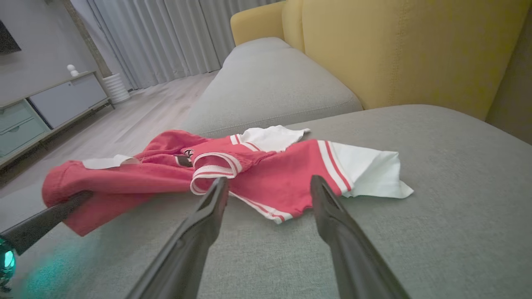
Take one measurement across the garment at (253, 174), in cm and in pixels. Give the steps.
Physical size ≈ 37.4 cm
Opposite edges: (42, 188), (399, 166)
Apparent size = sqrt((399 - 42)^2 + (188 - 166)^2) = 358 px
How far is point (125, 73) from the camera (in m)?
3.403
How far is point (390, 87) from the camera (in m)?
0.500
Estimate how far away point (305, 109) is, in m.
0.555
